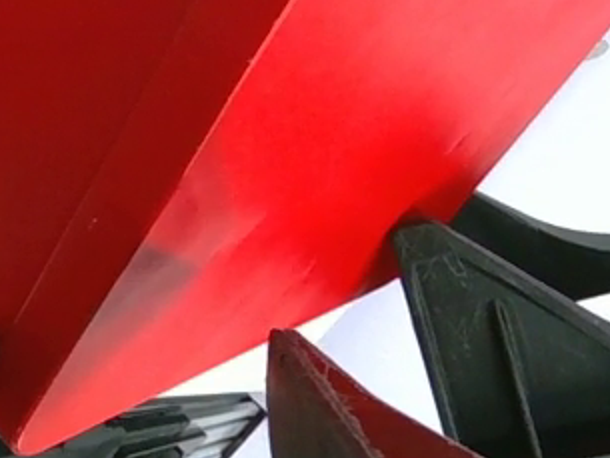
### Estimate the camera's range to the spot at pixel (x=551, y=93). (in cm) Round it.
28

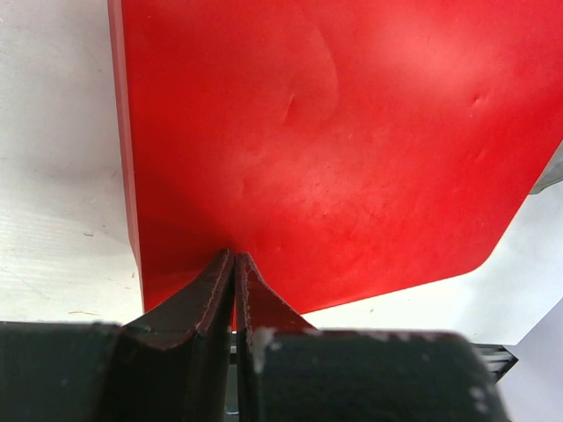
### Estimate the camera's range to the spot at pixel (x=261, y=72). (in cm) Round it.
11

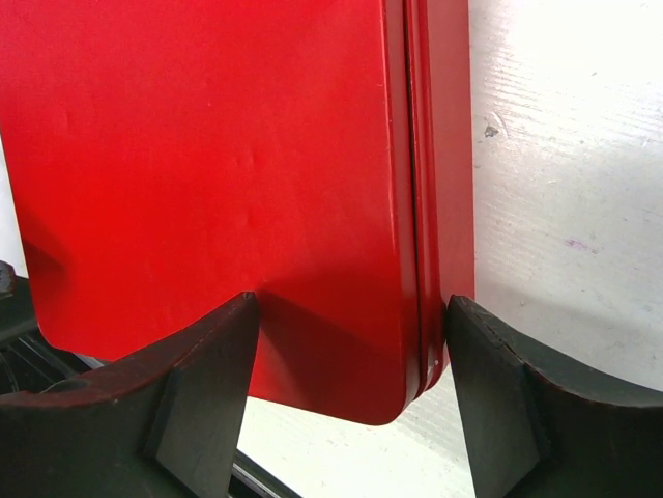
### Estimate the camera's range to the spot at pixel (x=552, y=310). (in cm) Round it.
17

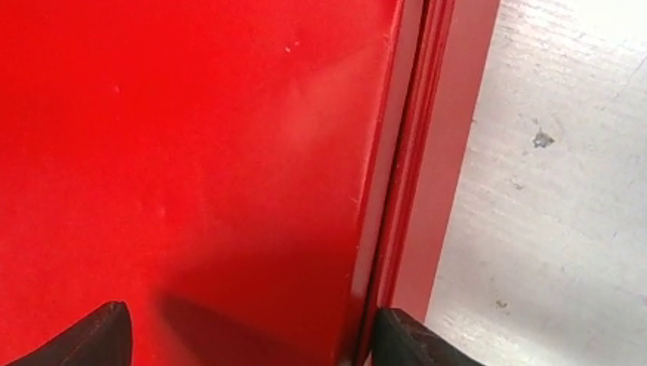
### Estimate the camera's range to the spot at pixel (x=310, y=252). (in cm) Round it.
14

